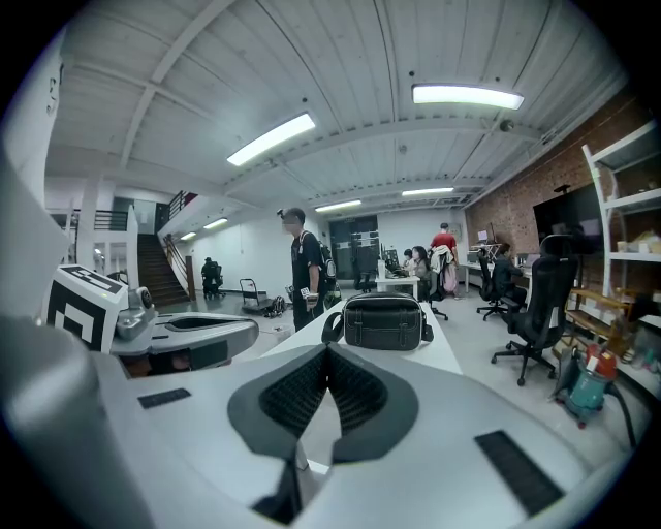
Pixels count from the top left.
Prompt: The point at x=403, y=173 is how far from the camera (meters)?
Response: Maybe 2.751 meters.

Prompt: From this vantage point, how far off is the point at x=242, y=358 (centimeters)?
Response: 156.2 centimeters, roughly.

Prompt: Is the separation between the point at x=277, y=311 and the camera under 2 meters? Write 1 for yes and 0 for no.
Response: 0

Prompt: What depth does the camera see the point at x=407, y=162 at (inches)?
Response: Somewhere near 93.3 inches.

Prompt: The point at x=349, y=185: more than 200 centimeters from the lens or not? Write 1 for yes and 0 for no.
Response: 1

